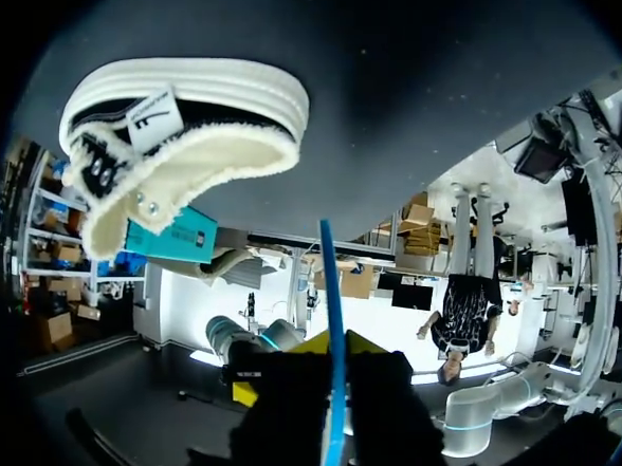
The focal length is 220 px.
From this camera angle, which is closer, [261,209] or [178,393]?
[261,209]

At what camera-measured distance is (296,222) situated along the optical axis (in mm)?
558

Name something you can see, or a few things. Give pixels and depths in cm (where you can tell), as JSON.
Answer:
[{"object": "insole", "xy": [331, 293]}, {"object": "shoe", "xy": [183, 134], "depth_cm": 9.6}]

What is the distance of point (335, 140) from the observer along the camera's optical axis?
7.38 inches

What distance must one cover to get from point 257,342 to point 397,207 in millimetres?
350

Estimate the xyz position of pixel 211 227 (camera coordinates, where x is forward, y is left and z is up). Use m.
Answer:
(0.693, 0.337, 0.021)

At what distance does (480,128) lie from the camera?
0.115 m

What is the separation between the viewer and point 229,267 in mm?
2125

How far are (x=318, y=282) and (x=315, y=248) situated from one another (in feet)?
1.725

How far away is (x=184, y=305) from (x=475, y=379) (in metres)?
5.809

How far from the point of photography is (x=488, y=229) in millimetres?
1395

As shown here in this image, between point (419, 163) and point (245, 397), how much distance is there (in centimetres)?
32.2

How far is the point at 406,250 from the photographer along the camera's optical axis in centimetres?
287.9

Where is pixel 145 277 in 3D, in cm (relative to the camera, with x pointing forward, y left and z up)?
(313.8, 303.1, -73.0)

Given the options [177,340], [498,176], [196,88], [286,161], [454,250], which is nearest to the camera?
[196,88]

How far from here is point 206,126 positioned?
9.9cm

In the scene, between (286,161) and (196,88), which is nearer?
(196,88)

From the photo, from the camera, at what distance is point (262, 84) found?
0.105 meters
